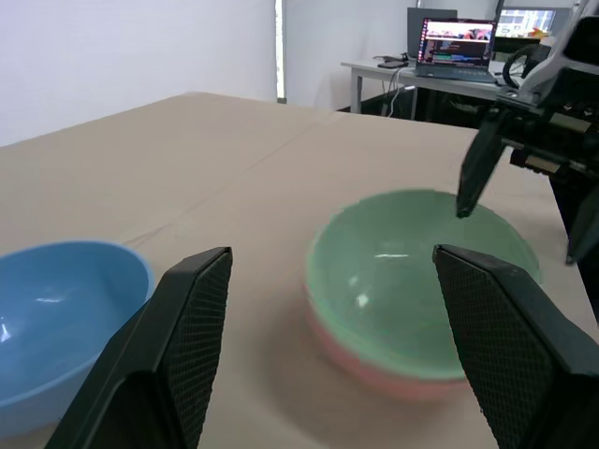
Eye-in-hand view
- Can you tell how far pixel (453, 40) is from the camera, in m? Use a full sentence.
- In this image, the depth of pixel (453, 40) is roughly 1.391 meters.
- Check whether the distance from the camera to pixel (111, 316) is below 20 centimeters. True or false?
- False
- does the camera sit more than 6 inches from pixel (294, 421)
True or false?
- True
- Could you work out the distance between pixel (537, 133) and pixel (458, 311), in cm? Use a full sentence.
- The real-world distance between pixel (537, 133) and pixel (458, 311) is approximately 17.5 centimeters.
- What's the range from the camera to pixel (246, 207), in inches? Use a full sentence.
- The camera is separated from pixel (246, 207) by 16.9 inches.
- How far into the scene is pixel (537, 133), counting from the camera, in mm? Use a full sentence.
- Pixel (537, 133) lies at roughly 212 millimeters from the camera.
